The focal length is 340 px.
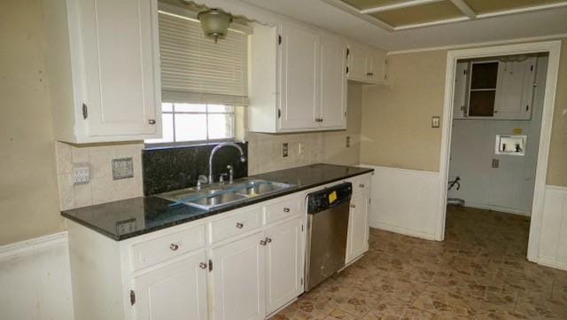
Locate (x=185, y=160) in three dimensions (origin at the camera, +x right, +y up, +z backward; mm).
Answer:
(-729, 0, -2514)

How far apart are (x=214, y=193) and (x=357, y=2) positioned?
1760mm

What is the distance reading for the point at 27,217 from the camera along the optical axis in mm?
1861

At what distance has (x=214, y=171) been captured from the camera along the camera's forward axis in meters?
2.74

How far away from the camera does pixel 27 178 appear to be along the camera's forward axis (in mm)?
1850

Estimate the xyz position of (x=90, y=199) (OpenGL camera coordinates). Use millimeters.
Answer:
(-1166, -241, -2043)

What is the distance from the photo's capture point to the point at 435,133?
4090 millimetres

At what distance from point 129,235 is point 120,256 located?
0.11 metres

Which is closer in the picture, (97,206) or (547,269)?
(97,206)

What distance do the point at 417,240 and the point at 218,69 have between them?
3138mm

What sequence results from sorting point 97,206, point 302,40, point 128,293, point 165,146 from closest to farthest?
1. point 128,293
2. point 97,206
3. point 165,146
4. point 302,40

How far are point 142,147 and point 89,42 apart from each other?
776 millimetres

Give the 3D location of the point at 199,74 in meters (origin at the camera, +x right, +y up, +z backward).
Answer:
(-0.63, 0.64, -2.55)

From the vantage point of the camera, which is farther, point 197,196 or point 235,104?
point 235,104

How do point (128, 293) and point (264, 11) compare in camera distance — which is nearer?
point (128, 293)

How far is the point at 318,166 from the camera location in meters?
3.73

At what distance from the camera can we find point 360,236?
3.48 metres

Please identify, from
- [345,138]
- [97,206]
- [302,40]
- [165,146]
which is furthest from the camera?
[345,138]

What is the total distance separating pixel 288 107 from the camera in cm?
293

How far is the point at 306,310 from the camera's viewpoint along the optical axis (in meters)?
2.64

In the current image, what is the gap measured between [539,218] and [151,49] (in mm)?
3962

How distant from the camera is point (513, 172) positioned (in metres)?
5.20

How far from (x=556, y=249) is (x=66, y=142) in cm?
439
